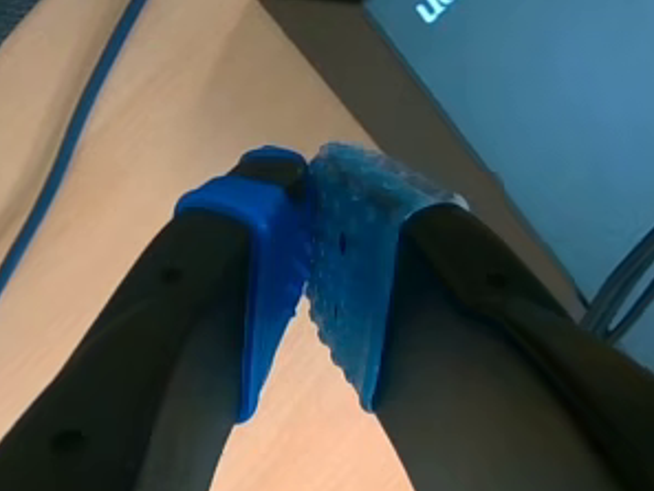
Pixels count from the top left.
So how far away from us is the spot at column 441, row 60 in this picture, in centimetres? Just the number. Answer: 27.4
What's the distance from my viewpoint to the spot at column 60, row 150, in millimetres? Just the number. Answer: 297
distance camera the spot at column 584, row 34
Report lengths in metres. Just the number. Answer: 0.297
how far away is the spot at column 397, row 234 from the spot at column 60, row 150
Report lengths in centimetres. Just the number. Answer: 22.1
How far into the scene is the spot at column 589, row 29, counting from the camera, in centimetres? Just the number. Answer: 29.8
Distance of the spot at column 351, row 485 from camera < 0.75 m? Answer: yes
